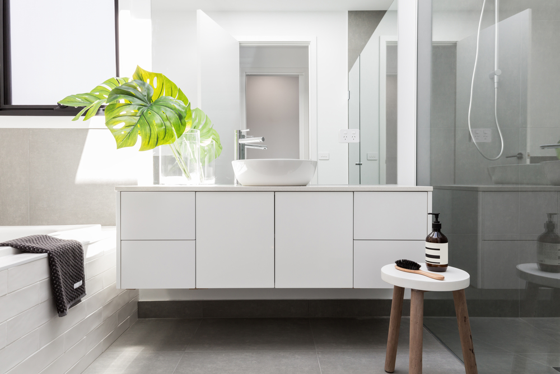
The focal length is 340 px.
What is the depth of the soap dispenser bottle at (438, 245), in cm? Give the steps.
Opposite edges: (436, 213), (436, 271)
True size ~ 22.2 cm
Size in pixels = 271 - 213 = 58 px
Distance = focal length * true size / size in pixels = 340 * 22.2 / 58 = 130.1 cm
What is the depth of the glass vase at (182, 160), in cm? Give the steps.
Opposite edges: (191, 128), (191, 184)
True size ~ 30.3 cm
Size in pixels = 184 - 128 = 56 px
Distance = focal length * true size / size in pixels = 340 * 30.3 / 56 = 184.0 cm
